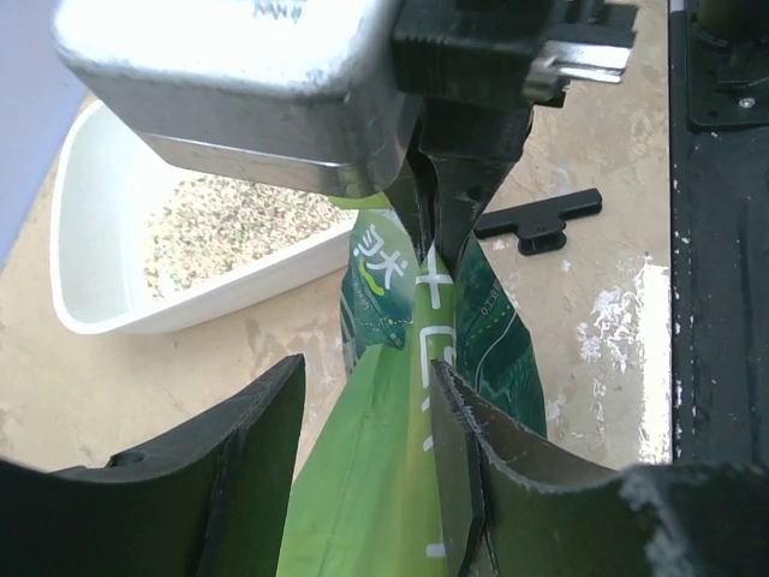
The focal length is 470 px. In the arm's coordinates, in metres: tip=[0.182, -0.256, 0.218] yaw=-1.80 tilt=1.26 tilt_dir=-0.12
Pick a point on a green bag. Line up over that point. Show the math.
Green bag: at (364, 510)
Where the gripper would land: (473, 437)
Error right in the image ≈ -0.022 m
Error up in the image ≈ -0.042 m
Image right, in the arm's axes = (cos(yaw), sin(yaw)) = (cos(-1.80), sin(-1.80)) = (-0.227, -0.974)
Image up, in the arm's axes = (-sin(yaw), cos(yaw)) = (0.974, -0.227)
Move = error right · image right + error up · image up = -0.022 · (-0.227, -0.974) + (-0.042) · (0.974, -0.227) = (-0.036, 0.031) m
Target = tip + move = (0.182, -0.256) + (-0.036, 0.031) = (0.146, -0.225) m
Length of the move = √((-0.036)² + 0.031²) = 0.048 m
Lined up before moving (within 0.02 m)? 0.048 ≥ 0.02, so no
